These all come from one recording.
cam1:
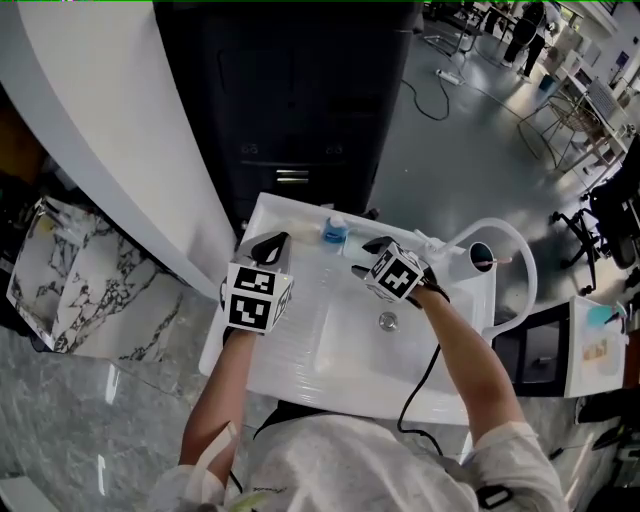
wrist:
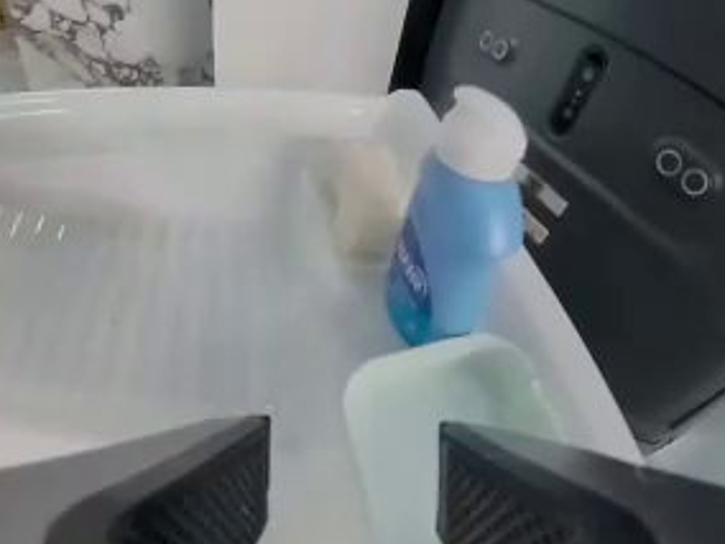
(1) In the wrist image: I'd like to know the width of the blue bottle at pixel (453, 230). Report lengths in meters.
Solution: 0.04 metres.
